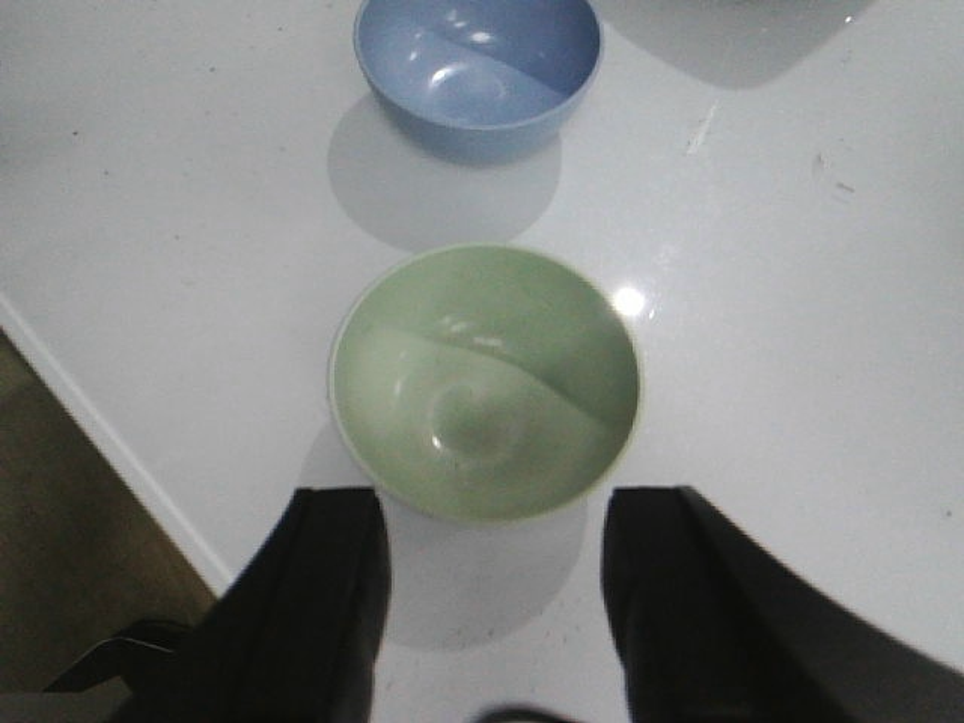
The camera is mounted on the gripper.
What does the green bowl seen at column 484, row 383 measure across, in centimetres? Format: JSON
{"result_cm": 13.0}

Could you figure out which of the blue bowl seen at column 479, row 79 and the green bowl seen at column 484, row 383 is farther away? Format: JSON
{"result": "blue bowl"}

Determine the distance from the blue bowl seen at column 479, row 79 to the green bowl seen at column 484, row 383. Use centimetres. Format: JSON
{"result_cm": 20.8}

